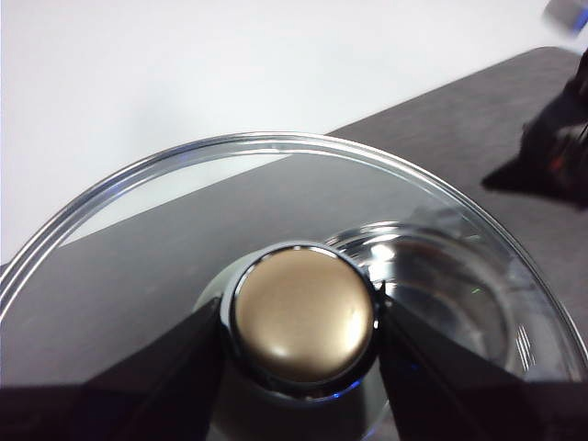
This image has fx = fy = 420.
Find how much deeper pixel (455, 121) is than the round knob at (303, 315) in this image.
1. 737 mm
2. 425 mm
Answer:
1
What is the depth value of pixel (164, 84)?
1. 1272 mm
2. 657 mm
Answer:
2
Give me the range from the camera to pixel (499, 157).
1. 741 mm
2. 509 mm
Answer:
1
